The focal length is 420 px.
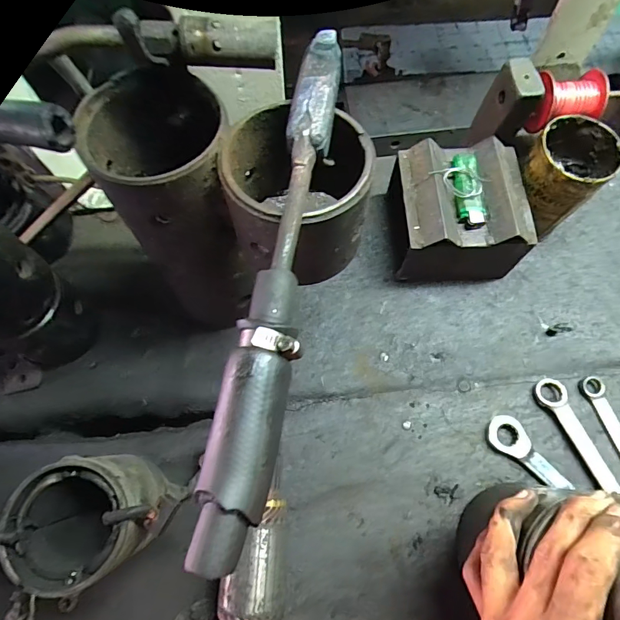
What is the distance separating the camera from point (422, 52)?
1.157 m

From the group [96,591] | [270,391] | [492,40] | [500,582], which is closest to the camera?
[270,391]

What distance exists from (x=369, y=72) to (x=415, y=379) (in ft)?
3.160

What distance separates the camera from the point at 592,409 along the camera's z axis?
408mm

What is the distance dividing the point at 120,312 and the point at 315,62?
311 mm

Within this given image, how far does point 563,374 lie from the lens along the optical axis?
1.385ft

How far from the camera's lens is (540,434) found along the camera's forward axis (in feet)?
1.313

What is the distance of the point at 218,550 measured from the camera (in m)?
0.158

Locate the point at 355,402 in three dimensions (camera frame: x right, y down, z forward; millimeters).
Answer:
(45, 92, 415)

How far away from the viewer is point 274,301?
18.8cm

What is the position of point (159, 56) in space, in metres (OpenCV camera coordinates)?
(-0.086, -0.145, 0.240)

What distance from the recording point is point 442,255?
0.396 metres

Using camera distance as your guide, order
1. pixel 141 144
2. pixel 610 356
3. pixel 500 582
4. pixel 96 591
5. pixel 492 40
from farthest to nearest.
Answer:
1. pixel 492 40
2. pixel 610 356
3. pixel 96 591
4. pixel 141 144
5. pixel 500 582

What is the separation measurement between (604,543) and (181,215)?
0.298 meters

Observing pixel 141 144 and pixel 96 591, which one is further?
pixel 96 591

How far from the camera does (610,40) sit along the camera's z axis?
115.6 centimetres

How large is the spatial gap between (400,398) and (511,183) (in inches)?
9.26

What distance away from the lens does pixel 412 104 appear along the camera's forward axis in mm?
760

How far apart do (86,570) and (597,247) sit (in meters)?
0.569

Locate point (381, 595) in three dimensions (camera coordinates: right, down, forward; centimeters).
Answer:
(6.1, 24.7, 36.2)

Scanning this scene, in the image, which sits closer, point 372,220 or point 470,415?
point 470,415

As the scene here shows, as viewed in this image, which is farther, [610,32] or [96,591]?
[610,32]

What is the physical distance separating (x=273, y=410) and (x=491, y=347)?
32.5 centimetres
